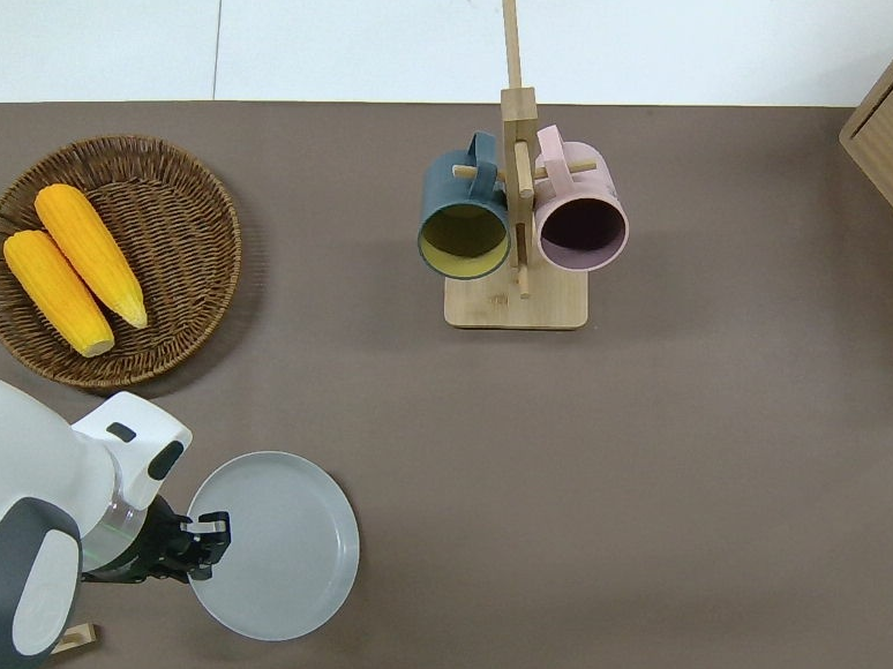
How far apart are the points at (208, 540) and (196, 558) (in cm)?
4.3
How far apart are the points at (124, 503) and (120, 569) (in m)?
0.077
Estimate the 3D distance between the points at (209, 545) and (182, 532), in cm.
3.1
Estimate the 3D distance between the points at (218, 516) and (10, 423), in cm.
24.0
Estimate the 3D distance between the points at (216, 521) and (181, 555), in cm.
5.1
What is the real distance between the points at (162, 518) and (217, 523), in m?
0.057
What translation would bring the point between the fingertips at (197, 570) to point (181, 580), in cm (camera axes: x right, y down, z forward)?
-0.7, 0.6, -1.7
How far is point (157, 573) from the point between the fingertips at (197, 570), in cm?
5.5
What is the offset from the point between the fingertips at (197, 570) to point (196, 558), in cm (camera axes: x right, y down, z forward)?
2.0, -2.0, -4.9
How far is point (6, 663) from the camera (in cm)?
42.9
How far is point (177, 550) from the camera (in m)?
0.657
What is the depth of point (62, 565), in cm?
46.3
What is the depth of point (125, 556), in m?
0.582
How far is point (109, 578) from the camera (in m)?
0.603
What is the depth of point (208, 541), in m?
0.666
